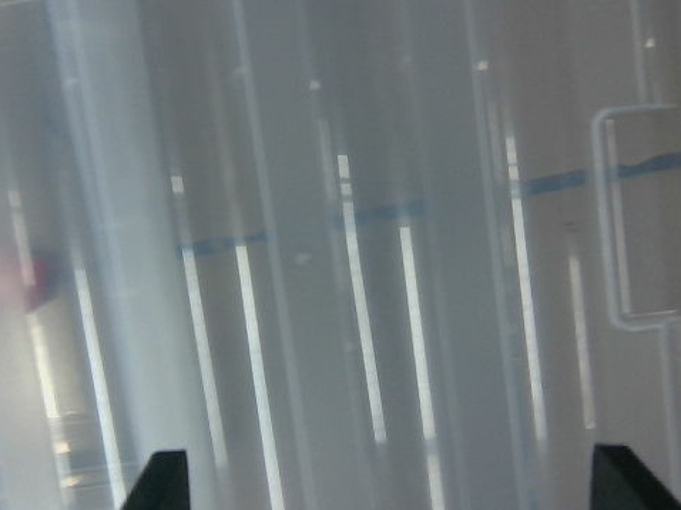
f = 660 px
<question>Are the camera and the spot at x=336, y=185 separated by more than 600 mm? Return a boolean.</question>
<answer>false</answer>
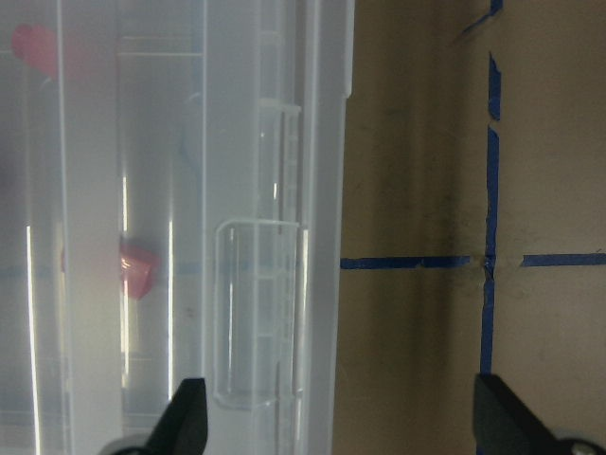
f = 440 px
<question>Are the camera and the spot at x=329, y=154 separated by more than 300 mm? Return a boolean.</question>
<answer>false</answer>
